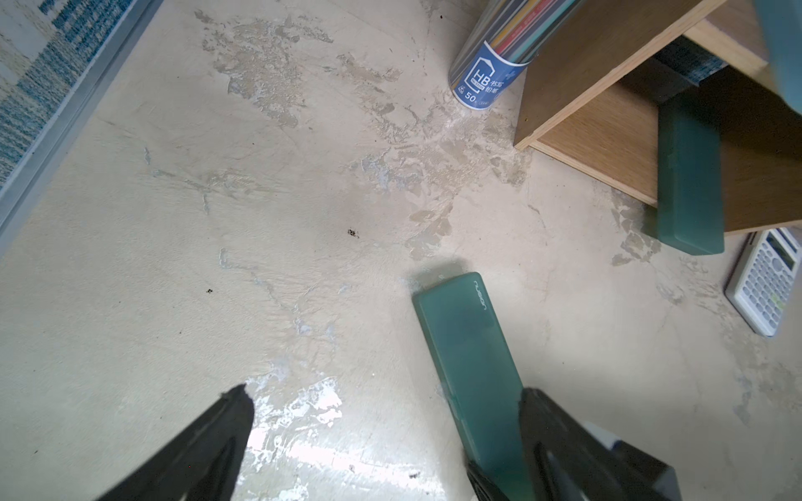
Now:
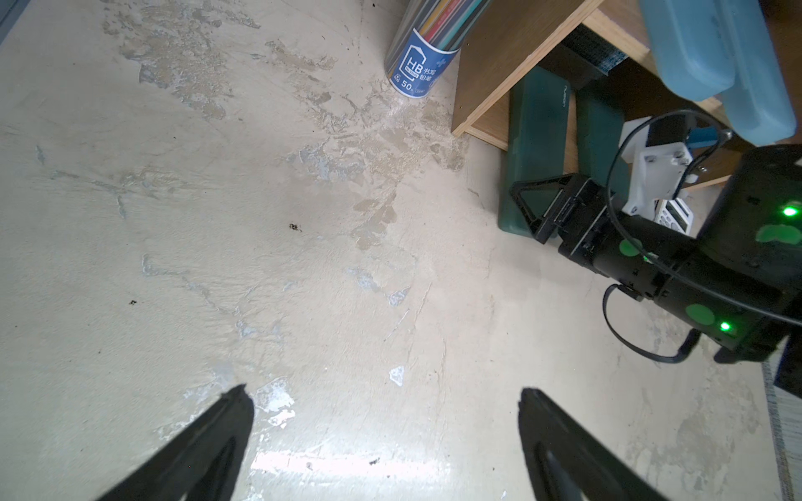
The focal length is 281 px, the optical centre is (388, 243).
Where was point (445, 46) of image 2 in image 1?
[516, 59]
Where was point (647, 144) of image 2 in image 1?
moved
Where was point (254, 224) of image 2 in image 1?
[316, 228]
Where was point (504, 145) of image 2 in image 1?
[570, 161]
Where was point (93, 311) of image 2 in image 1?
[178, 295]
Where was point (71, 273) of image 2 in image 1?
[163, 260]
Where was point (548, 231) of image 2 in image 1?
moved
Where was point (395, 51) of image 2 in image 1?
[461, 63]
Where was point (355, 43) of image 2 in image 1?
[421, 55]
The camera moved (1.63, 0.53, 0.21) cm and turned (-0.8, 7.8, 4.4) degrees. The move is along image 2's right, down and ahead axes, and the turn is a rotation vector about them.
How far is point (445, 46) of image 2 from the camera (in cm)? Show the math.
Same point in image 1: (516, 59)
Lens distortion: small, but non-square pixels can throw off triangulation
Depth ≈ 28.1 cm
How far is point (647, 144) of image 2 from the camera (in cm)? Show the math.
Same point in image 1: it moved, so can't triangulate
Depth ≈ 25.6 cm
